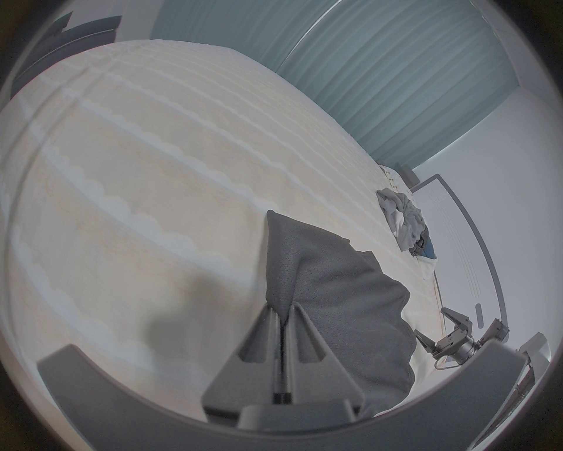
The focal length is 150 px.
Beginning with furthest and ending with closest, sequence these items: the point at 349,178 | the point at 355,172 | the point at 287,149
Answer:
the point at 355,172
the point at 349,178
the point at 287,149

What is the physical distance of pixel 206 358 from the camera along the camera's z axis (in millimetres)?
71

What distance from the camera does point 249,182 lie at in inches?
6.41

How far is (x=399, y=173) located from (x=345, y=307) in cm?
190.3

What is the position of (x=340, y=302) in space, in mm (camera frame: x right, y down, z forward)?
(64, 81, 144)

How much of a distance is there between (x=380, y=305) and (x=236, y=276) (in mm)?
209

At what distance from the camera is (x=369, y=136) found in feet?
4.107

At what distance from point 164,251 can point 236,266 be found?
0.177 ft

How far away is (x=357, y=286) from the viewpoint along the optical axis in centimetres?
16.9

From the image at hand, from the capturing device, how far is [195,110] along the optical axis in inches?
6.43

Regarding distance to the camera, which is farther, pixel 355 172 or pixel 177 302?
pixel 355 172

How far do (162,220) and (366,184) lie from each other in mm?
566

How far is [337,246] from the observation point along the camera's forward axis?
0.168 meters

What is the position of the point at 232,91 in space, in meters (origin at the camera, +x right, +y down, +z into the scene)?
(-0.103, -0.285, 0.248)

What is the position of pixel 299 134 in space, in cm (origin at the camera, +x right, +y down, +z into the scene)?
(4.3, -20.9, 31.7)

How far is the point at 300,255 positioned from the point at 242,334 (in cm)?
7.8

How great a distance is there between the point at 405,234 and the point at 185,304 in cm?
56.4

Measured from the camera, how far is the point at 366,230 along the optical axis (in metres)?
0.294

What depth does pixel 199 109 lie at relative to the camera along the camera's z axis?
0.169m

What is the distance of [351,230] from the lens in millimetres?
252

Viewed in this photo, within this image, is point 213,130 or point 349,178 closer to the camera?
point 213,130

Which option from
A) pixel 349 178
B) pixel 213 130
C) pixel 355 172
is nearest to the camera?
pixel 213 130
